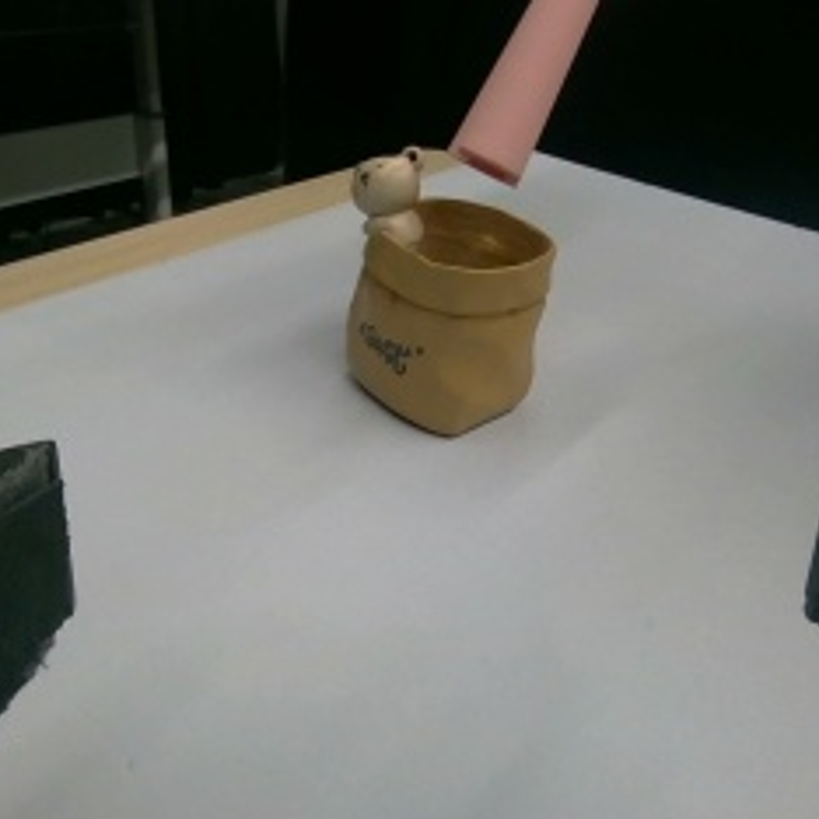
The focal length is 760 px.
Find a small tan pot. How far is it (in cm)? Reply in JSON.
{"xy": [449, 288], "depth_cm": 28.4}
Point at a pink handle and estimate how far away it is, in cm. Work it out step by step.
Position in the image: (498, 138)
Opposite edges: (498, 66), (555, 94)
Size in pixels = √((555 - 498)² + (94 - 66)²) = 64 px
Real size ≈ 2.4 cm
Distance = focal length · real size / size in pixels = 760 · 2.4 / 64 = 28.5 cm
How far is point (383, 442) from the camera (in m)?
0.321
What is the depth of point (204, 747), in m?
0.206
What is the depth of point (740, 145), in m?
0.751
